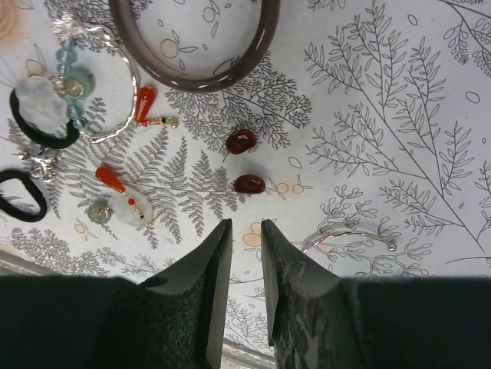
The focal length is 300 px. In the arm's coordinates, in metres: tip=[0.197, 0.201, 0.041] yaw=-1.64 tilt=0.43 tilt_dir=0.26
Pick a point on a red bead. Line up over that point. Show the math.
Red bead: at (147, 94)
Going straight down, the gripper lands at: (255, 195)
Offset right in the picture ~ -0.056 m
Offset up in the picture ~ 0.057 m
Picture right, in the arm's axes = (cos(yaw), sin(yaw)) = (cos(-1.64), sin(-1.64)) = (-0.069, -0.998)
Picture up, in the arm's axes = (-sin(yaw), cos(yaw)) = (0.998, -0.069)
Move = offset right * picture right + offset up * picture up = -0.056 * (-0.069, -0.998) + 0.057 * (0.998, -0.069) = (0.061, 0.052) m
Target = tip + move = (0.197, 0.201) + (0.061, 0.052) = (0.258, 0.253) m
Distance to move = sqrt(0.061**2 + 0.052**2) = 0.080 m
Already lined up (within 0.02 m)? 0.080 >= 0.02, so no
